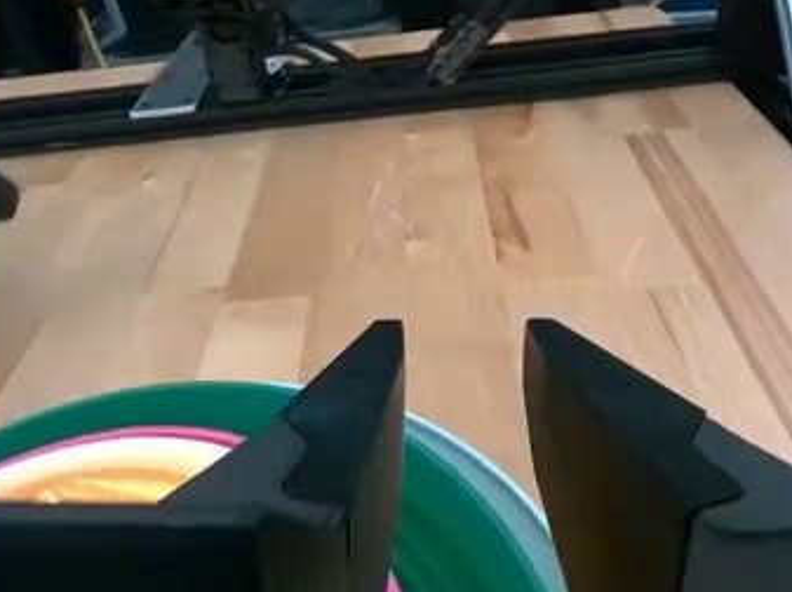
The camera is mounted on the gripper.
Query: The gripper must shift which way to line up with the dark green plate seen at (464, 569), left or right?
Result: right
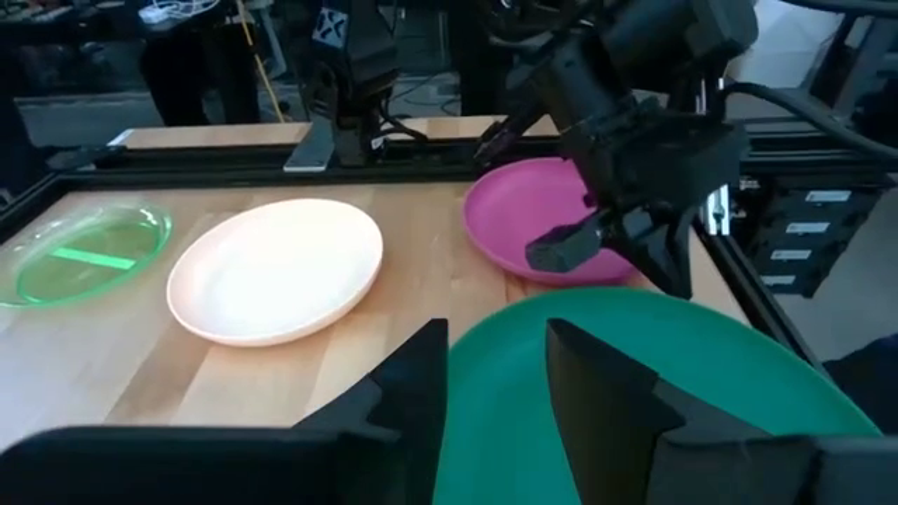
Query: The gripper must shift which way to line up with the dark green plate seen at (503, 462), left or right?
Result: right
